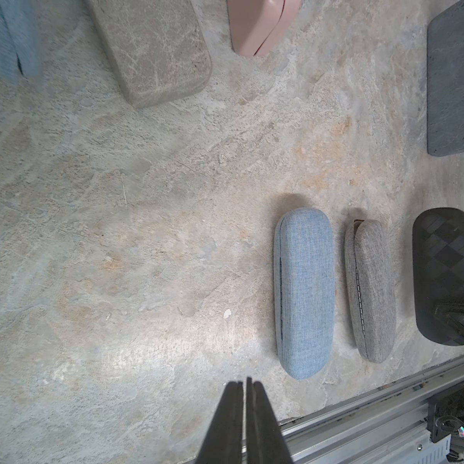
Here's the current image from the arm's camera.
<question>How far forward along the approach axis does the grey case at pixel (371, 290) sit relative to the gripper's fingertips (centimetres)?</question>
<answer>16.3</answer>
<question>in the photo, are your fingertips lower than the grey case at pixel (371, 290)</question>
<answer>yes</answer>
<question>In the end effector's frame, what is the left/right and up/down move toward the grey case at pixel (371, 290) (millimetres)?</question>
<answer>134 to the right, 80 down</answer>
